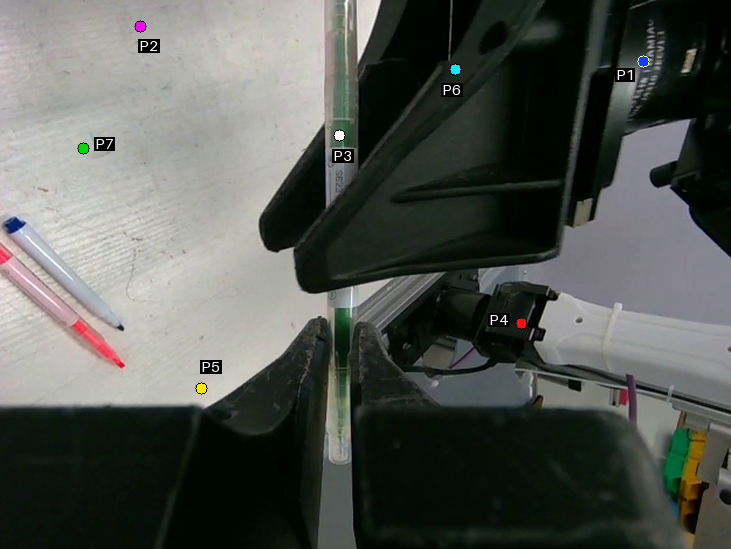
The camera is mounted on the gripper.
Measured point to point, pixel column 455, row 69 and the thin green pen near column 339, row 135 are 35 millimetres apart.
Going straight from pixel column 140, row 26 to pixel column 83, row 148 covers 81 millimetres.
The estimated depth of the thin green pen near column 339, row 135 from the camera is 127 millimetres.
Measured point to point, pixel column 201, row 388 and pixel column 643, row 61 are 327 millimetres apart.
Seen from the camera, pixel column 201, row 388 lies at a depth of 342 millimetres.
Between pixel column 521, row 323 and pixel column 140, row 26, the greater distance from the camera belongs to pixel column 521, row 323.
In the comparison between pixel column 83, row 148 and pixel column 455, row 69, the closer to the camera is pixel column 455, row 69.
